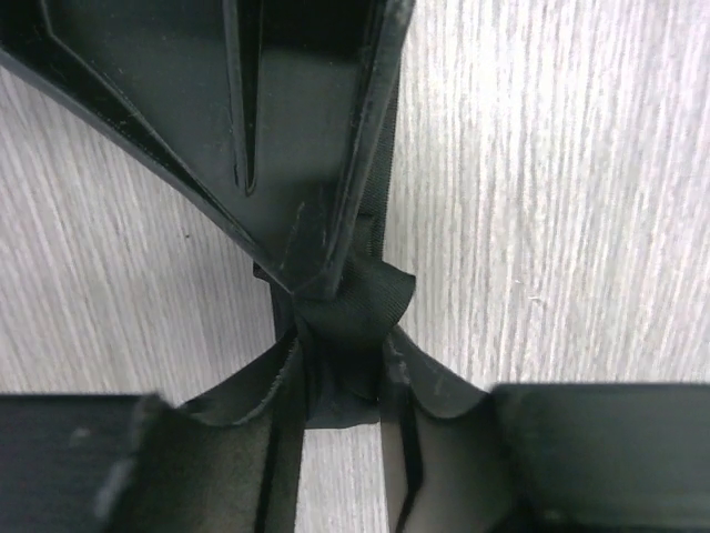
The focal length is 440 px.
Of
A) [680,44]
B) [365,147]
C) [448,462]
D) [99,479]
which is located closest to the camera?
[99,479]

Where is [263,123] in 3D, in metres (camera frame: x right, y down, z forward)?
(-0.017, -0.026, 0.078)

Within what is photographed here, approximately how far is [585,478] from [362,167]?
0.210 ft

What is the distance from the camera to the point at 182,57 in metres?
0.070

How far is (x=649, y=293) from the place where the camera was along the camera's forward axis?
14.8cm

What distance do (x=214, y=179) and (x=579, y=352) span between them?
13.8 cm

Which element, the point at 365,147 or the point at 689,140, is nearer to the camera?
the point at 365,147

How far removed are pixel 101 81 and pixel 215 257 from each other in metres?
0.079

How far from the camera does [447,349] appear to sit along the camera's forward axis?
0.157 m

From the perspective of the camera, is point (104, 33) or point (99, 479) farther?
point (104, 33)

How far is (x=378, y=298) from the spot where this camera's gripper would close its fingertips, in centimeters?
2.9

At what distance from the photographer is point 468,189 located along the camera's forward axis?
0.449ft

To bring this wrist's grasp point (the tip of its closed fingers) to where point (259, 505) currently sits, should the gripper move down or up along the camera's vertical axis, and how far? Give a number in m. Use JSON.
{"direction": "down", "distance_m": 0.018}

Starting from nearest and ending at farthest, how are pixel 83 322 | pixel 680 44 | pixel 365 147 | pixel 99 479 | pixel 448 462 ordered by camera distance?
pixel 99 479 < pixel 448 462 < pixel 365 147 < pixel 680 44 < pixel 83 322

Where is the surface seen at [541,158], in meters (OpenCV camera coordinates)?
(0.057, -0.034, 0.133)

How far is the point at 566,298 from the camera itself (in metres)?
0.149

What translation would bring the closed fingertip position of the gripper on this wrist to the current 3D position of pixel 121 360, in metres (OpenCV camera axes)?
(-0.084, 0.016, 0.013)

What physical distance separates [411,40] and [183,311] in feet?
0.377

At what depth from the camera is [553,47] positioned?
122 millimetres

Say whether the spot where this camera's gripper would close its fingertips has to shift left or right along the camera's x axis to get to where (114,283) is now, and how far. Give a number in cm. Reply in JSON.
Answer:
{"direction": "left", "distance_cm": 8.1}

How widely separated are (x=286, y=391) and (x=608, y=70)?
0.125 m

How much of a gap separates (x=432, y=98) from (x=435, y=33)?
0.017m

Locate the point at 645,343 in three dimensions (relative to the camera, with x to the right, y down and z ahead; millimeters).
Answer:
(104, 27, 155)

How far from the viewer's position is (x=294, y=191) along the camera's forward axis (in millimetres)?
88

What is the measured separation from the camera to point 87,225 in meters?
0.143

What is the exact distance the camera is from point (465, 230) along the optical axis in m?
0.142

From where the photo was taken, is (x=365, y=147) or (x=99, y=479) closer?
(x=99, y=479)
